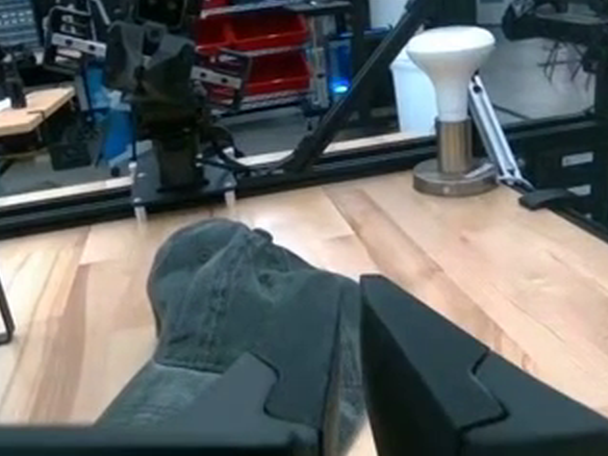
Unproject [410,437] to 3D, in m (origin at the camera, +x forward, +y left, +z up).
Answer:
(0.078, -0.013, -0.026)

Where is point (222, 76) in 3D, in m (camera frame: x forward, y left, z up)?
(0.592, 0.079, 0.146)

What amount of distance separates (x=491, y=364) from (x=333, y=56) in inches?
163.50

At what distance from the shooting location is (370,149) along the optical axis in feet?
2.76

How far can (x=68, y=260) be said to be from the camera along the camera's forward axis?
646 millimetres

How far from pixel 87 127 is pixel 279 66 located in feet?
6.11

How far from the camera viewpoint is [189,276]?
40.6cm

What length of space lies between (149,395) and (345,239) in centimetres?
31.0

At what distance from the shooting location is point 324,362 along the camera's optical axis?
73 mm

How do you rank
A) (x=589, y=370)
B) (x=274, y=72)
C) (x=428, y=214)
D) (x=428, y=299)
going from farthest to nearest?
(x=274, y=72) → (x=428, y=214) → (x=428, y=299) → (x=589, y=370)

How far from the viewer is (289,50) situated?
4.05 m

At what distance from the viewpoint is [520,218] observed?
2.041ft

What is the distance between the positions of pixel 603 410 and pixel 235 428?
0.35 metres

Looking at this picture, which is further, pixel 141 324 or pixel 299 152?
pixel 299 152

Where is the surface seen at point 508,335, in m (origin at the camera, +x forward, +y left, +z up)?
(0.434, -0.141, -0.074)

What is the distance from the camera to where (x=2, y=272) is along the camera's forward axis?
25.12 inches

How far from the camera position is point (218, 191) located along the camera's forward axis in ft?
2.47

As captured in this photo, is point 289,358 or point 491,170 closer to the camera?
point 289,358

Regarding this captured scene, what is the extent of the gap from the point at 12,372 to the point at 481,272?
37.7 centimetres

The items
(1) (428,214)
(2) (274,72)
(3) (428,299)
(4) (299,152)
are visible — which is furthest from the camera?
(2) (274,72)

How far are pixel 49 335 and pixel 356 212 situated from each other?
1.093ft

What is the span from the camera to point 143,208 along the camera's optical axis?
29.03 inches

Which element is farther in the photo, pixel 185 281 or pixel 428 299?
pixel 428 299
